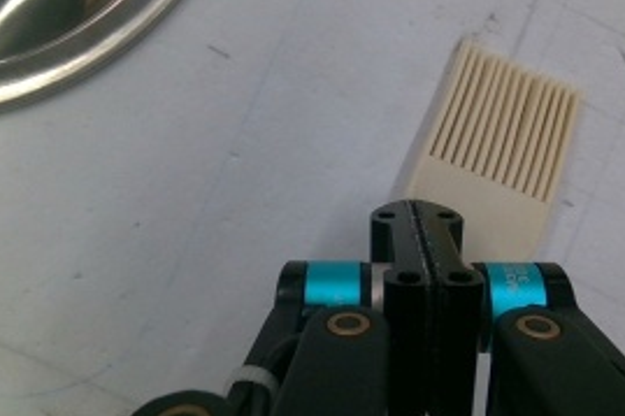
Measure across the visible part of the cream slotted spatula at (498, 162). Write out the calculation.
True size ≈ 3.6 cm
Edge pixels: (421, 128), (559, 189)
Size in the image = √((559 − 421)² + (189 − 128)²) = 151 px
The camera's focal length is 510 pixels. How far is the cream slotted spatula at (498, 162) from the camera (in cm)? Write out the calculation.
Depth = focal length × true size ÷ size in the image = 510 × 3.6 ÷ 151 = 12.2 cm
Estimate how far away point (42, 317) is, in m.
0.110
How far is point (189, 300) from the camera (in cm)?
11.2
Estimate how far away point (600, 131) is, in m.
0.119
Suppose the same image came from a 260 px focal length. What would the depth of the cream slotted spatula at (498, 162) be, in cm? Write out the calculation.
Depth = focal length × true size ÷ size in the image = 260 × 3.6 ÷ 151 = 6.2 cm
